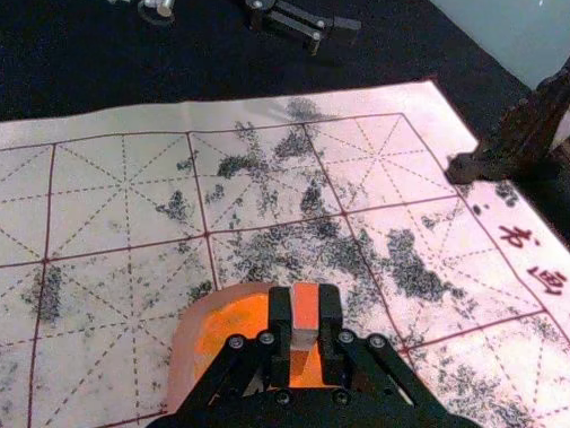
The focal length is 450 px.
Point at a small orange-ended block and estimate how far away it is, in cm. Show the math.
Position in the image: (305, 293)
Endpoints: (304, 283), (305, 350)
Apparent span = √((305 − 304)² + (350 − 283)²) = 67 px
Actual span ≈ 2.3 cm
Distance = focal length × actual span ÷ apparent span = 450 × 2.3 ÷ 67 = 15.4 cm
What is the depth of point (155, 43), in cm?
44.6
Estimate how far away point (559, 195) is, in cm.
35.0
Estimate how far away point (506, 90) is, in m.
0.45
